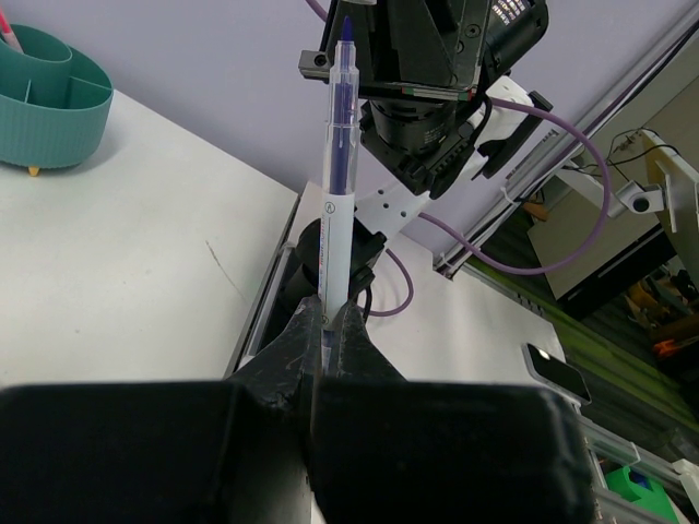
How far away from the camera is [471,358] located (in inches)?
26.72

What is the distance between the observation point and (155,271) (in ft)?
1.530

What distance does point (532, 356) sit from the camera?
2.515 ft

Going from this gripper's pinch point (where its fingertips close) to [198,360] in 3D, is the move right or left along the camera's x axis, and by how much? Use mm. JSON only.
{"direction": "left", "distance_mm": 144}

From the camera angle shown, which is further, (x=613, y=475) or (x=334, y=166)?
(x=613, y=475)

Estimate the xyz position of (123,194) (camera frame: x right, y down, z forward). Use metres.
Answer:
(-0.273, -0.086, 0.515)

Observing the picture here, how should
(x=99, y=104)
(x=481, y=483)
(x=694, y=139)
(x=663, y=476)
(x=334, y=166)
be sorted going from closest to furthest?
(x=481, y=483)
(x=334, y=166)
(x=99, y=104)
(x=663, y=476)
(x=694, y=139)

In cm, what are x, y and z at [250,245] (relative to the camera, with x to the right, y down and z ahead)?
(-13.3, -2.8, 57.8)

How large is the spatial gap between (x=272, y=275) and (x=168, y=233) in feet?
0.446

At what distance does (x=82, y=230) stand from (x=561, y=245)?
359.0cm

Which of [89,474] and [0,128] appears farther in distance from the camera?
[0,128]

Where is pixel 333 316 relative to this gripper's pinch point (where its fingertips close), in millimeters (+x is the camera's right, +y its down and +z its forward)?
(1, 0, -10)

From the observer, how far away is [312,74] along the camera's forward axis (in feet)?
0.642

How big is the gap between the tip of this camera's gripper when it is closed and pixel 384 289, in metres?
0.530

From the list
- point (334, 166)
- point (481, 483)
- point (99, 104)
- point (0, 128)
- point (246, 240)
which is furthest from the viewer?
point (246, 240)

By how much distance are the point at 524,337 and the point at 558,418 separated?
0.860 m

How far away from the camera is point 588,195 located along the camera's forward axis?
2.407 ft

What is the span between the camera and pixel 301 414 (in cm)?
7.2

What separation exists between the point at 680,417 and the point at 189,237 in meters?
3.913

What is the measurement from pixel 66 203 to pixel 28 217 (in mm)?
42

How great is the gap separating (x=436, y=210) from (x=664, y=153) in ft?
1.176

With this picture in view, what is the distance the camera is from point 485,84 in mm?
273

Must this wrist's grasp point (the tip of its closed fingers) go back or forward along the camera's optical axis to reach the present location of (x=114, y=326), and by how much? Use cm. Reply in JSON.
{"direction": "forward", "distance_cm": 25.0}

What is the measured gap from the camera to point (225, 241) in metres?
0.557

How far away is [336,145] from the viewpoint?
120 mm

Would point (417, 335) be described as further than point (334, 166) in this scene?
Yes

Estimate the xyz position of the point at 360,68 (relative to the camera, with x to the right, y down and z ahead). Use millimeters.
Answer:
(5, -79, 170)
